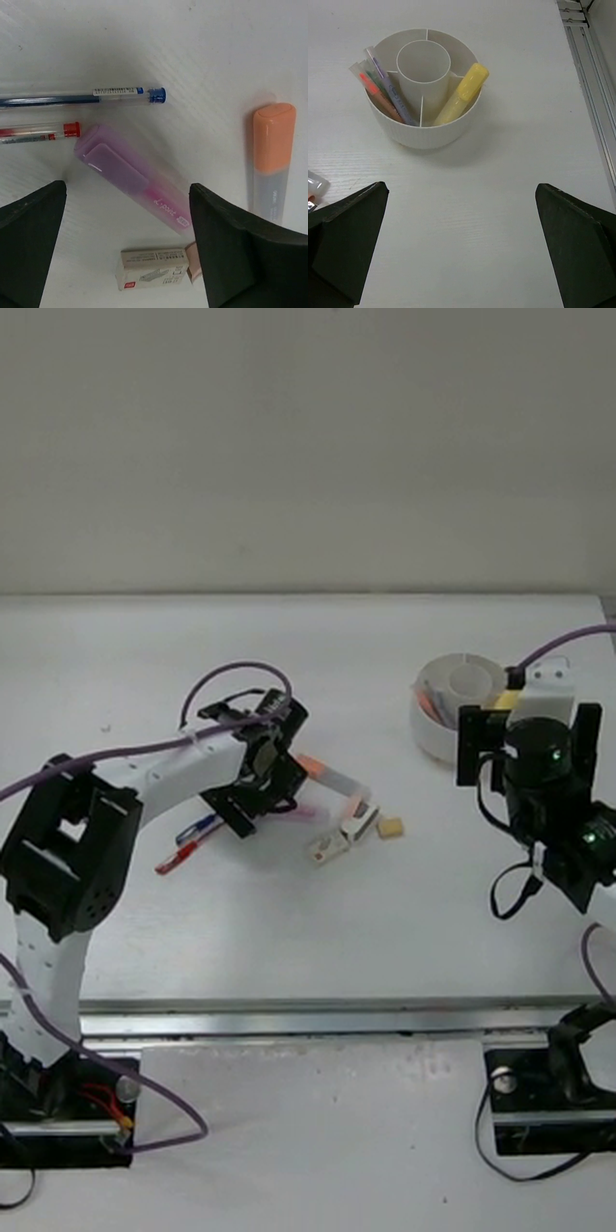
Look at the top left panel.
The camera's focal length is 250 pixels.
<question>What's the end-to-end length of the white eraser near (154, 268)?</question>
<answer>approx. 57 mm</answer>
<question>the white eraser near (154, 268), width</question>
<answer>approx. 32 mm</answer>
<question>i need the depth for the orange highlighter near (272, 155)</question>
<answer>approx. 153 mm</answer>
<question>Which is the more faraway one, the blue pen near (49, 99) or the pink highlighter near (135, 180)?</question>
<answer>the pink highlighter</answer>
